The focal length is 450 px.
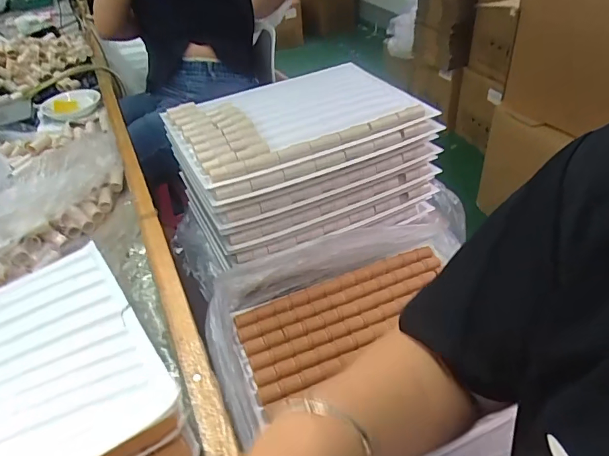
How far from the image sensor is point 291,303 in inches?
32.26

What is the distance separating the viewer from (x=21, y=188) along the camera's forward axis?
2.047ft

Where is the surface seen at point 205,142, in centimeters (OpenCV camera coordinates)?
(-17.3, -14.9, 76.2)

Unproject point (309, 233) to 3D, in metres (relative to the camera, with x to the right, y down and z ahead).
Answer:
(0.009, 0.010, 0.830)

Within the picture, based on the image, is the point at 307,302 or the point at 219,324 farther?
the point at 307,302

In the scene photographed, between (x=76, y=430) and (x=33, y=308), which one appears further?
(x=33, y=308)

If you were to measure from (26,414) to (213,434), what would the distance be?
0.159 m

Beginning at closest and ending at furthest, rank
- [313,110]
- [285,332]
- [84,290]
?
[84,290] → [285,332] → [313,110]

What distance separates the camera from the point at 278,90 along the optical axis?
3.099 ft

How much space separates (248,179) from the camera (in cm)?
70.3

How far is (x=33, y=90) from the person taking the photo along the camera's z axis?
1.097 m

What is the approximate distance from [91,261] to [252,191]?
0.264 meters

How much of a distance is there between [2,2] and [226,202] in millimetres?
1841

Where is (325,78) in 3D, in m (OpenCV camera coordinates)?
(0.047, -0.329, 0.973)

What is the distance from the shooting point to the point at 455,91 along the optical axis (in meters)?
2.086

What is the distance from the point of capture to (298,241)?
826 millimetres

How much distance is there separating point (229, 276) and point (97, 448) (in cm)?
44.1

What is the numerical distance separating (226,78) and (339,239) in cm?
51.9

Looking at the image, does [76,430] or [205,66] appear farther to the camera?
[205,66]

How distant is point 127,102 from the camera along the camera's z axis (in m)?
1.177

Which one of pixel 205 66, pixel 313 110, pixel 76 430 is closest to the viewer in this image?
pixel 76 430

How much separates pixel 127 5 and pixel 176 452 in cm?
103.3

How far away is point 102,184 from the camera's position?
72.3 centimetres
